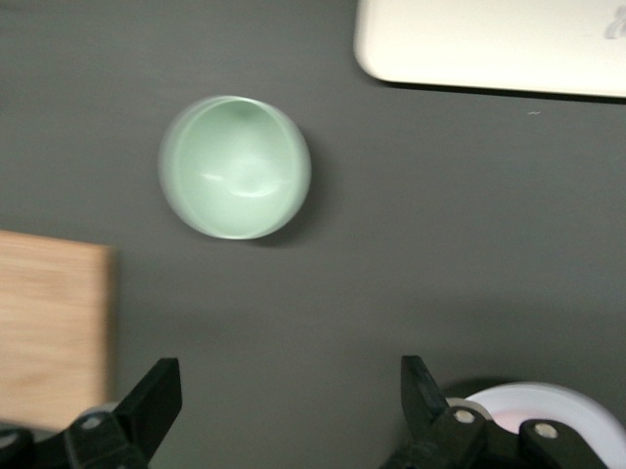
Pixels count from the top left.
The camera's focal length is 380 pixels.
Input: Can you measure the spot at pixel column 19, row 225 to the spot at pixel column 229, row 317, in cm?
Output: 28.1 cm
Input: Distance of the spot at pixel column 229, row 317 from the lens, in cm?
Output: 43.8 cm
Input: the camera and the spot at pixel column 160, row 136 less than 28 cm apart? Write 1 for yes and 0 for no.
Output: 0
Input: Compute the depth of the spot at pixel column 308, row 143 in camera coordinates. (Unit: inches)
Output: 15.8 in
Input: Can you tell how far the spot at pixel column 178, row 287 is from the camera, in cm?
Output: 44.1 cm
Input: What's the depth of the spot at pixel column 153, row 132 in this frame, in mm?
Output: 422 mm
